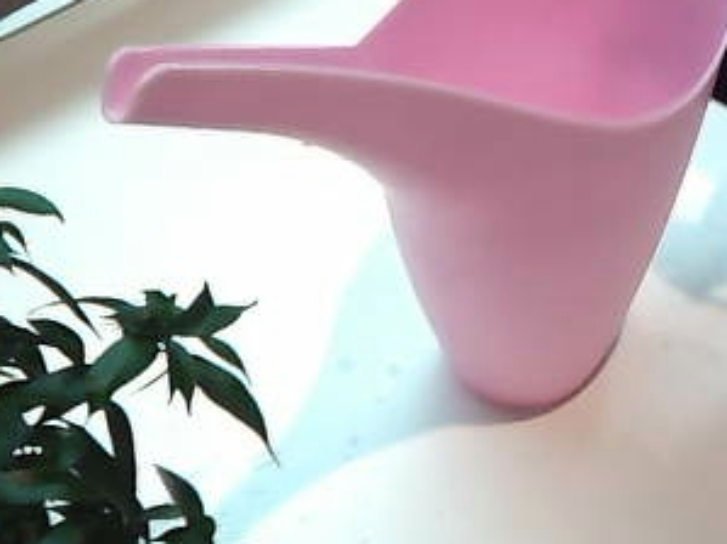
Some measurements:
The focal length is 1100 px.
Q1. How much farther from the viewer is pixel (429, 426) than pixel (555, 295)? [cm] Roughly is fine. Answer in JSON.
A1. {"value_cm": 7}

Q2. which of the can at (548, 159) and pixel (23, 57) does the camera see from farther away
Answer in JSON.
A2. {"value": "pixel (23, 57)"}

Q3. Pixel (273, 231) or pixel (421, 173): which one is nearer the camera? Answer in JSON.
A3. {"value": "pixel (421, 173)"}

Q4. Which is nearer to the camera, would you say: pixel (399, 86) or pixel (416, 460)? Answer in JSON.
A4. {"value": "pixel (399, 86)"}

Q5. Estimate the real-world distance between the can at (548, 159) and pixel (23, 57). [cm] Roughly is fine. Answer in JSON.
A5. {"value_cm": 50}

